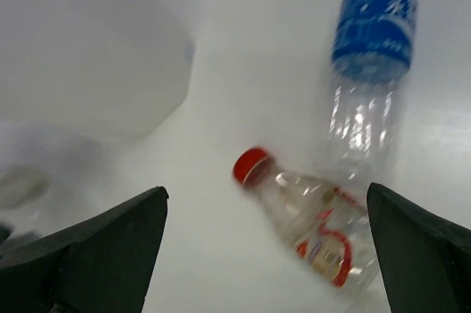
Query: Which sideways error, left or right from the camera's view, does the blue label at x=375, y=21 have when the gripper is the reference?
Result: right
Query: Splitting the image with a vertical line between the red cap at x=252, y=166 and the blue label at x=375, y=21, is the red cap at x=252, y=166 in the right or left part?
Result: left
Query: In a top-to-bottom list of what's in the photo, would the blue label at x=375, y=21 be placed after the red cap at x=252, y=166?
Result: no
